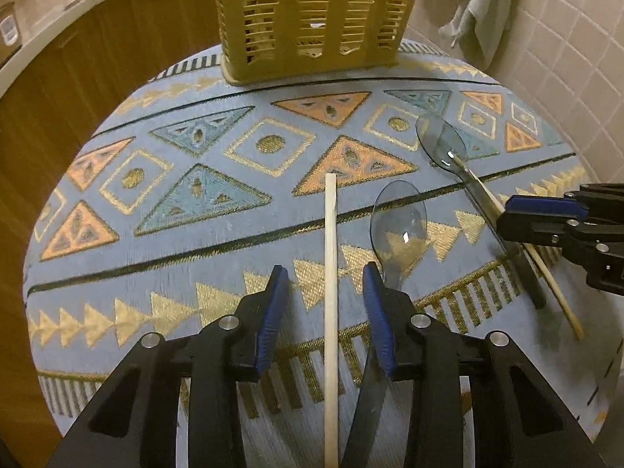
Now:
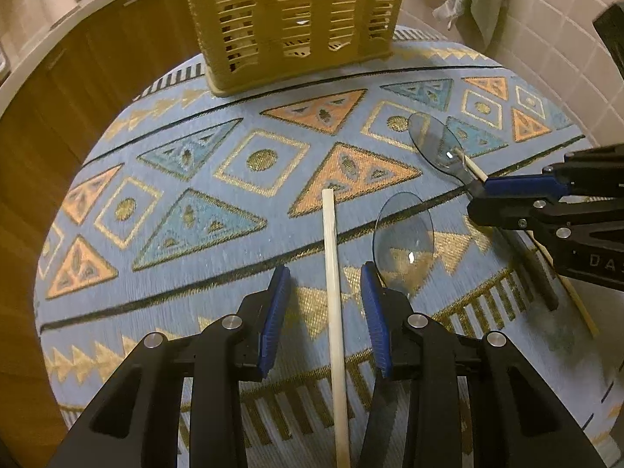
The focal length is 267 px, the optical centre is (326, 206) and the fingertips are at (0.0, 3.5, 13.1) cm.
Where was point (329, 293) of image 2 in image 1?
[327, 270]
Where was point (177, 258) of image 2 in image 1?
[181, 226]
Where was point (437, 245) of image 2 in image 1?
[430, 233]
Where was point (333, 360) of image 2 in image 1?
[327, 337]
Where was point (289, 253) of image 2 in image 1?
[291, 228]
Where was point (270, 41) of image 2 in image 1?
[287, 38]
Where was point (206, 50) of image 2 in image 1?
[226, 41]
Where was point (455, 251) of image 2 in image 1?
[446, 240]
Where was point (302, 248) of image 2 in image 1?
[303, 224]
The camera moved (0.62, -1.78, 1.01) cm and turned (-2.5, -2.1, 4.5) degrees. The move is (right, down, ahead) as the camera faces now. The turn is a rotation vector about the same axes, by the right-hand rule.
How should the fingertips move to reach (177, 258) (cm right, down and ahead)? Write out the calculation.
Match in image 1: (181, 226)
Lens distortion: too large to triangulate
Depth ≈ 13.2 cm
Right of the camera ≈ -8.5 cm
Down from the camera ≈ 3.0 cm
From the fingertips = (right, down, depth) − fingertips = (-8.5, 3.0, 13.2) − (0.0, 3.5, 13.1) = (-8.5, -0.5, 0.1) cm
Between the fingers? no
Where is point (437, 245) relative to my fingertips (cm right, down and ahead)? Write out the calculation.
Match in image 1: (430, 233)
Lens distortion: small
Corrected for the turn = (430, 233) rotated by (2.5, 2.1, -4.5) degrees = (442, 213)
Disparity in y = 213 − 245 = -32 px
Pixels from centre = 213 − 206 = 7 px
Depth = (focal length × move down − pixels from centre × move ahead) / disparity = (267 × (-1.78) − 7 × 1.01) / (-32) = (-475.26 − 7.07) / (-32) = -482.33 / (-32) = 15.1 cm
Right of the camera ≈ 6.8 cm
Down from the camera ≈ 2.4 cm
From the fingertips = (right, down, depth) − fingertips = (6.8, 2.4, 15.1) − (0.0, 3.5, 13.1) = (6.8, -1.1, 2.0) cm
Between the fingers? no
